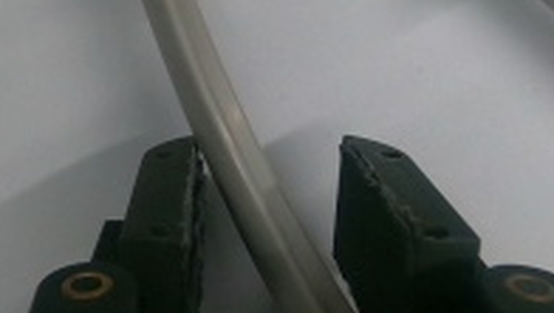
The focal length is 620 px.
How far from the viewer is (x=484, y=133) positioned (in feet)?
0.425

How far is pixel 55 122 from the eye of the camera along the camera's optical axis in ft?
0.378

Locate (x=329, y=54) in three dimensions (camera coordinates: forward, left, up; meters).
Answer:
(0.128, -0.010, 0.021)

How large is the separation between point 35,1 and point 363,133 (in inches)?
2.83

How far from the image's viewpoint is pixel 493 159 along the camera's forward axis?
12.8 cm

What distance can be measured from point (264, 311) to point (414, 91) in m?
0.054

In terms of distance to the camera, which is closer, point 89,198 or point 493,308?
point 493,308

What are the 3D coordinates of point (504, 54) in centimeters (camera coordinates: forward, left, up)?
(13.5, -4.8, 2.2)

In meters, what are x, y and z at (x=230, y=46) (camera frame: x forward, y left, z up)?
(0.125, 0.010, 0.023)

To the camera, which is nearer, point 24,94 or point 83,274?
point 83,274

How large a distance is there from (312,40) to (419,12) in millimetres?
25

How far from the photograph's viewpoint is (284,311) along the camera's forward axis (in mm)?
86

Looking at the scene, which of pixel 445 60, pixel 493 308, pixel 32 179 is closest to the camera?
pixel 493 308

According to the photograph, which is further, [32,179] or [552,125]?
[552,125]

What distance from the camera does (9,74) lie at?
11.6cm

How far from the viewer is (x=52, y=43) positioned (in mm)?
119

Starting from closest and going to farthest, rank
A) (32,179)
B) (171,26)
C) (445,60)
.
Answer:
(171,26), (32,179), (445,60)

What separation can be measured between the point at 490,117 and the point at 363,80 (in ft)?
0.090

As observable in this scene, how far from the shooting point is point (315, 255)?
0.088 metres

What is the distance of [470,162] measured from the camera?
12.7cm

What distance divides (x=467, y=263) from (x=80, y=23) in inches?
3.46

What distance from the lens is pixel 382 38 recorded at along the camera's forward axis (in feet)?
0.432

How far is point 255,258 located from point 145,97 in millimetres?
48
